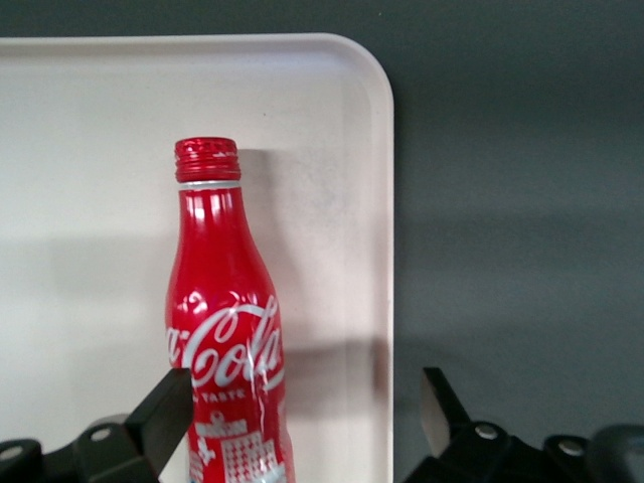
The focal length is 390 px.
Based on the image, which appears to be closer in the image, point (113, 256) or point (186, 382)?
point (186, 382)

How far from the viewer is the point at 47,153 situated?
0.197 m

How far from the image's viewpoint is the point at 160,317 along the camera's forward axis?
20.9 cm

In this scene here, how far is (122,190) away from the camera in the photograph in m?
0.201

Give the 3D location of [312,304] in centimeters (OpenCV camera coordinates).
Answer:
(-0.8, 3.4, 21.0)

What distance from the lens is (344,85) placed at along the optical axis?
7.73 inches

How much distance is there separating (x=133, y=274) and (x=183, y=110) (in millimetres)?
90

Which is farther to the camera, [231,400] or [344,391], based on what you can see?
[344,391]

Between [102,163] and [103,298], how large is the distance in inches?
2.82

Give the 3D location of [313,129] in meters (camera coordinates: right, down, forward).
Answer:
(-0.007, -0.058, 0.199)

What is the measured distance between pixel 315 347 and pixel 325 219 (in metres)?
0.070

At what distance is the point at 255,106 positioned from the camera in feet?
0.646

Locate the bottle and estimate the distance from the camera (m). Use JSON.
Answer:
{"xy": [222, 332], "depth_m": 0.153}

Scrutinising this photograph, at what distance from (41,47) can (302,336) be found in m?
0.195

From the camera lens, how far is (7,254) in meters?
0.203

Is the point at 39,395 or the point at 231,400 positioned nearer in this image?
the point at 231,400

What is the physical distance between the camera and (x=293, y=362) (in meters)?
0.214

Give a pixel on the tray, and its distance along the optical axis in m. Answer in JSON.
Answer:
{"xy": [92, 150], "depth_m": 0.198}

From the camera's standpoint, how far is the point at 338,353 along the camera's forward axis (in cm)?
21.3
